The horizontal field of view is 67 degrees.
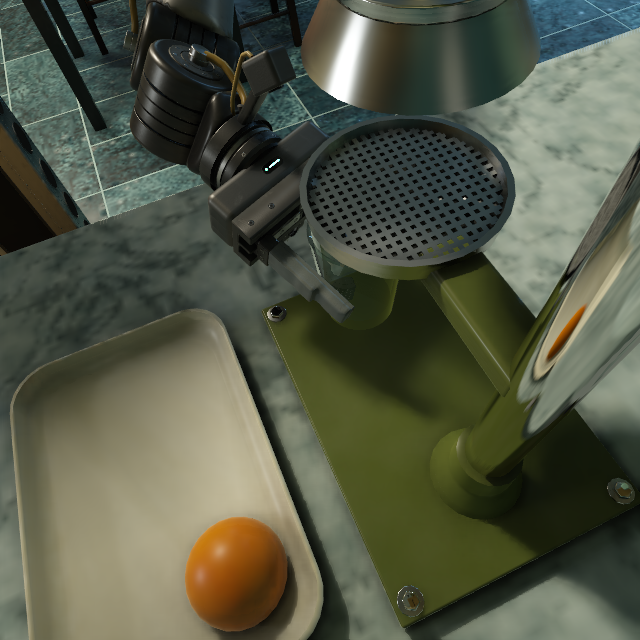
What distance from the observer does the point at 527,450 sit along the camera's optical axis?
25.6 cm

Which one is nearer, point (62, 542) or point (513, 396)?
point (513, 396)

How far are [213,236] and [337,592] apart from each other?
13.91 inches

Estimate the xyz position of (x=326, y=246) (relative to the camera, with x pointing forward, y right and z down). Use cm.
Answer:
(26.3, 0.4, -4.0)

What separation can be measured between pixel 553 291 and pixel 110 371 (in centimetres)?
38.3

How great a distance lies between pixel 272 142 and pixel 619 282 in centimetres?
29.2

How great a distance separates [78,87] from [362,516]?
2157mm

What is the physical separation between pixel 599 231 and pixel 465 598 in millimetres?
287

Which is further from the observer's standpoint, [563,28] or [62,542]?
[563,28]

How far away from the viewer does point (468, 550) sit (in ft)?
1.073

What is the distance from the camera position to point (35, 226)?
1.045 m

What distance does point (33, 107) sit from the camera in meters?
2.233

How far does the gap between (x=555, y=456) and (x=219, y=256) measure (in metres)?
0.353

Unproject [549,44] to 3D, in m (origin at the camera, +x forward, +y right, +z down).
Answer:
(2.158, 1.025, -1.231)

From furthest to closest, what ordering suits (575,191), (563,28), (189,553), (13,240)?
(563,28) → (13,240) → (575,191) → (189,553)

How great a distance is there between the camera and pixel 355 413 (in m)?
0.384

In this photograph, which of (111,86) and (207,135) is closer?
(207,135)

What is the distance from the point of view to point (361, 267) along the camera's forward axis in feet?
0.835

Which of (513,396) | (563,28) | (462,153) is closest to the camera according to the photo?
(513,396)

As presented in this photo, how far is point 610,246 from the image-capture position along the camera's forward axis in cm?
12.9

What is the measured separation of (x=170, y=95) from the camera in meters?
0.360

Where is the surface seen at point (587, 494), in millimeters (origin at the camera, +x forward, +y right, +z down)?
(339, 188, 123)

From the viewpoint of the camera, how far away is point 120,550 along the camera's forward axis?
1.164 ft
